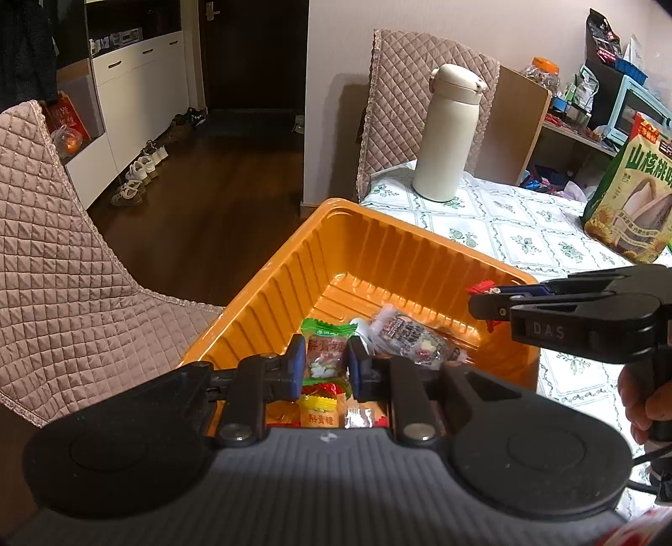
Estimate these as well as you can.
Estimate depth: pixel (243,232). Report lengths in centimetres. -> 143.9 cm or so.
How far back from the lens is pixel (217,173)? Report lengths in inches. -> 71.4 in, roughly.
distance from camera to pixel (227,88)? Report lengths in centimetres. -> It's 243.4 cm away.
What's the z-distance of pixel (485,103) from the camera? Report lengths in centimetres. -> Pixel (485,103) sits about 86.1 cm away.
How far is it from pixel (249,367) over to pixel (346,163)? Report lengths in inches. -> approx 52.1 in
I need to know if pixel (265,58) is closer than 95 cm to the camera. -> nope
